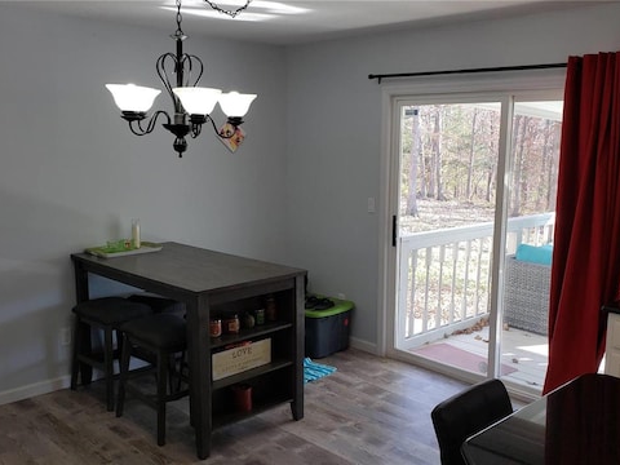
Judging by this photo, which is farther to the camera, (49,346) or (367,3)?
(49,346)

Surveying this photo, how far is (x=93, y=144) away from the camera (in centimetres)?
400

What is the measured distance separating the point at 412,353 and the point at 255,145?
82.1 inches

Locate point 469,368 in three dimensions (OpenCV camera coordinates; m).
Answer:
(1.13, 0.97, 4.16)

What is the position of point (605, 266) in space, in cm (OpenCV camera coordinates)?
(160, 19, 312)

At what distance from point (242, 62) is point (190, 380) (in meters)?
2.66

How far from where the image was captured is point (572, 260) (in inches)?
126

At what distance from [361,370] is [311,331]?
484 mm

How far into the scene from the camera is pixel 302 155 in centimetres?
502

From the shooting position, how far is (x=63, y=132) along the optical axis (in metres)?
3.87

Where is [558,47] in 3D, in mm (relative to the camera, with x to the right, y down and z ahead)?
(1433, -1069, 3348)

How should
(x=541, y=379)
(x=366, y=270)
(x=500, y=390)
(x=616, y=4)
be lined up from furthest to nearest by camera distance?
(x=366, y=270) → (x=541, y=379) → (x=616, y=4) → (x=500, y=390)

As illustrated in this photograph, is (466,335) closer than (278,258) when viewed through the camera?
Yes

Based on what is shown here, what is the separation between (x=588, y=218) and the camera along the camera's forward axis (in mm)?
3179

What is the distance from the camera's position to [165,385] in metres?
3.23

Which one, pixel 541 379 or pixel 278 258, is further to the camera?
pixel 278 258

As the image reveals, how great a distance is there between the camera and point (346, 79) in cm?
460

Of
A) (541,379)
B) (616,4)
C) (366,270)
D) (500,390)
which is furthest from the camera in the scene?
(366,270)

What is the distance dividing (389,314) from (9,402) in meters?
2.61

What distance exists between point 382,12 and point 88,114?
199cm

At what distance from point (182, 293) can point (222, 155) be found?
1.87m

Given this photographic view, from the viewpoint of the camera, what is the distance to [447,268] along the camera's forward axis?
4.45 metres

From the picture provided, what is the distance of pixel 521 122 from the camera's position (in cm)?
367
